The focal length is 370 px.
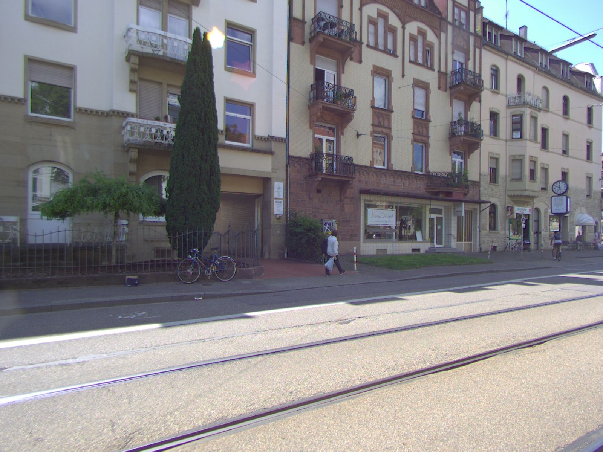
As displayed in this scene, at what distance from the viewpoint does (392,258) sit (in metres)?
16.4

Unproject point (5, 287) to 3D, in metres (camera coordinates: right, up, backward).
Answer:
(-6.64, -1.32, -8.49)

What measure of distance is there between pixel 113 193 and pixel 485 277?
474 inches

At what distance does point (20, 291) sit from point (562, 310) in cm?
1109

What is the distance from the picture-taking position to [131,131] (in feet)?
47.4

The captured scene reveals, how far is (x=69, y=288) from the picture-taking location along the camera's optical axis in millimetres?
8552

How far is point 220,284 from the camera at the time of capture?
10.0m

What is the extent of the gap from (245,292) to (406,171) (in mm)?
17098

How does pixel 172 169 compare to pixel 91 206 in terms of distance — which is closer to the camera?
pixel 91 206

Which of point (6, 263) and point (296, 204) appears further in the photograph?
point (296, 204)

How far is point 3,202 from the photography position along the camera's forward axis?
1333cm

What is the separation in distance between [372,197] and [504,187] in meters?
13.9

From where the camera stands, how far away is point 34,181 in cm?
1429

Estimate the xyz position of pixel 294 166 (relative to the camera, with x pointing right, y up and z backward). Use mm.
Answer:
(-343, 2962, -19333)

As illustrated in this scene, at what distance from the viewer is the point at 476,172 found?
27.6 meters

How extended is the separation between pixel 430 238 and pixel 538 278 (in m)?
13.4

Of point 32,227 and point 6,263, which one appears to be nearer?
point 6,263

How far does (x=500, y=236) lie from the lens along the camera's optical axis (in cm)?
2900

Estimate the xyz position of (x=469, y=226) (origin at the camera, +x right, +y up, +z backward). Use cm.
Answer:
(1262, -2, -2750)

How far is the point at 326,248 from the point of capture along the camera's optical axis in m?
12.9

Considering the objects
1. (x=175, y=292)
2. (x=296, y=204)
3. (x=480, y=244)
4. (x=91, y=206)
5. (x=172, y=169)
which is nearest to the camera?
(x=175, y=292)

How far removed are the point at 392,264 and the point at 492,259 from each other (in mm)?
7627

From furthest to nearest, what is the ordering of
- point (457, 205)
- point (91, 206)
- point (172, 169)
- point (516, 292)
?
point (457, 205), point (172, 169), point (91, 206), point (516, 292)
